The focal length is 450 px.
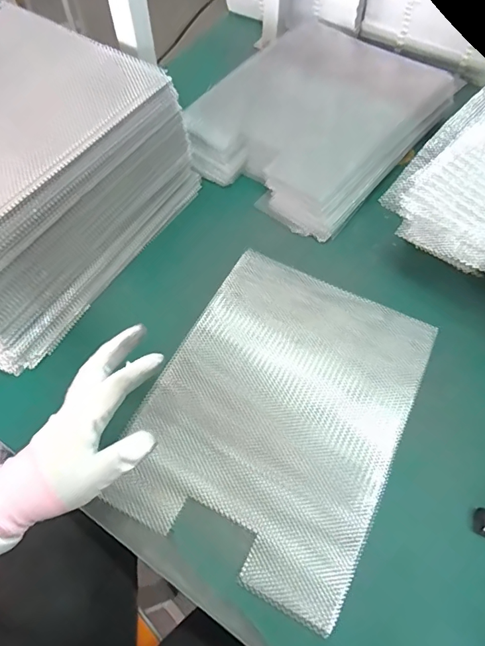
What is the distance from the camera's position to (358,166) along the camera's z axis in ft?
1.88

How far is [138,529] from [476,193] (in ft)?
1.50

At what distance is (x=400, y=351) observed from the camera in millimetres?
507

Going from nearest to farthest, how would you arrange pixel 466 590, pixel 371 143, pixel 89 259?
pixel 466 590, pixel 89 259, pixel 371 143

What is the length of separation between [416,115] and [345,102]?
0.320ft

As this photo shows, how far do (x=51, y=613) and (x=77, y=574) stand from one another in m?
0.04

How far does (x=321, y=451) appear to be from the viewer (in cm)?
45.8

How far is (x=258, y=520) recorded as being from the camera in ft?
1.40

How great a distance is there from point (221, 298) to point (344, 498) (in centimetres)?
24.9

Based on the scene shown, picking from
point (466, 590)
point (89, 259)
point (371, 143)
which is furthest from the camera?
point (371, 143)

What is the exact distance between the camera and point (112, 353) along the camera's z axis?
38.5 cm

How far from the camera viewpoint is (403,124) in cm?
60.0

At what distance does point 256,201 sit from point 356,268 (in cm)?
15.9

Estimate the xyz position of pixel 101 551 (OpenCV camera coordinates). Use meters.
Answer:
(-0.172, 0.278, 0.549)

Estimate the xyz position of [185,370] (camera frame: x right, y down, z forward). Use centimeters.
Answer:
(-6.2, 5.1, 48.4)

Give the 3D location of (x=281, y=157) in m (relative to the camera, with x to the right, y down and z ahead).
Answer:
(0.050, -0.215, 0.583)

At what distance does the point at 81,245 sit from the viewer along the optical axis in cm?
48.8

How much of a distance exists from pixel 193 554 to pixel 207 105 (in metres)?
0.56

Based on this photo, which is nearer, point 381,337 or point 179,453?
point 179,453

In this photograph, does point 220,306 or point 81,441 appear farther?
point 220,306

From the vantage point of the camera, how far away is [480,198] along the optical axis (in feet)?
1.44

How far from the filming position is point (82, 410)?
365mm

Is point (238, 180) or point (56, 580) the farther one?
point (238, 180)
